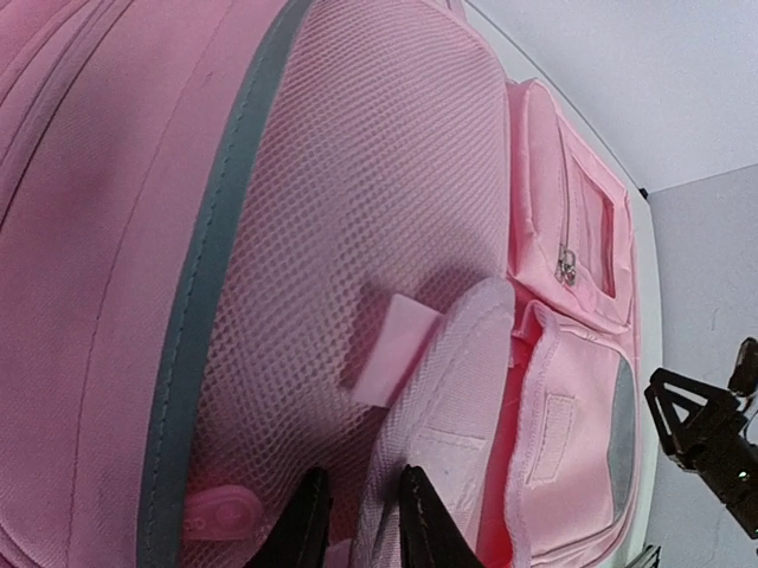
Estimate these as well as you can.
how far to strafe and how far to raise or lower to aim at the student bag at <357, 178>
Give it in inches. Answer in JSON. Use signs: + is right and down.
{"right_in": -0.1, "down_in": -2.6}
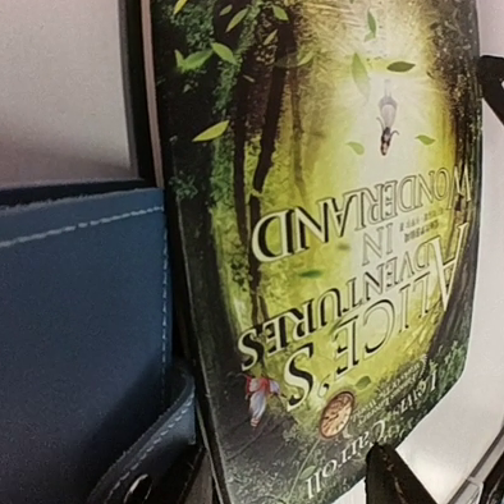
how far to strafe and how far to raise or lower to aim at the dark blue stitched leather case at <26, 365>
Give it in inches. Answer in JSON. Count right and down as positive.
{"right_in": -1.7, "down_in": -1.8}
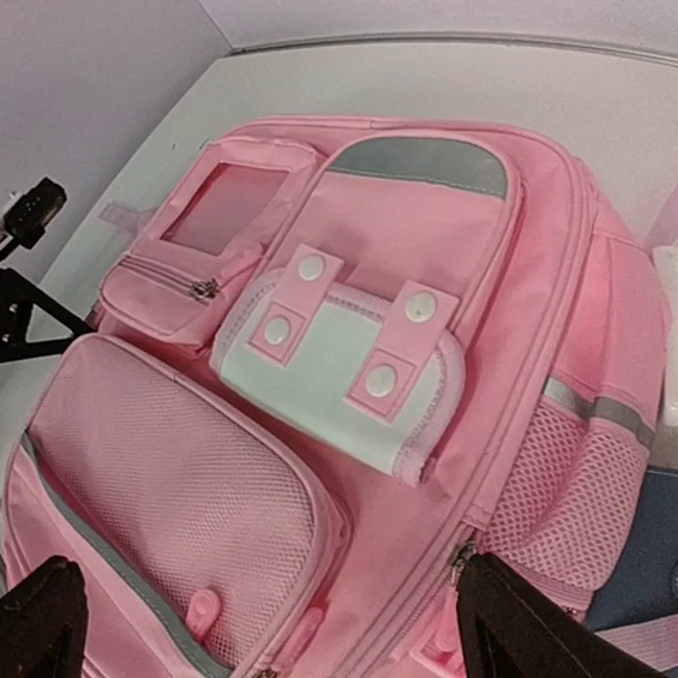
how far to strafe and how far to raise or lower to aim at the dark blue flat pouch at <668, 558>
Give it in inches. Answer in JSON. Use signs: + is right and down.
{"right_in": 7.5, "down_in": 3.3}
